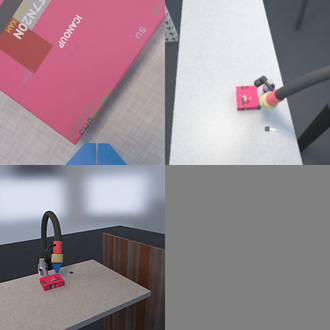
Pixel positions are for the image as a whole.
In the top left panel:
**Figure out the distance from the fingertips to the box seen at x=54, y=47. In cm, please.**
6.1 centimeters

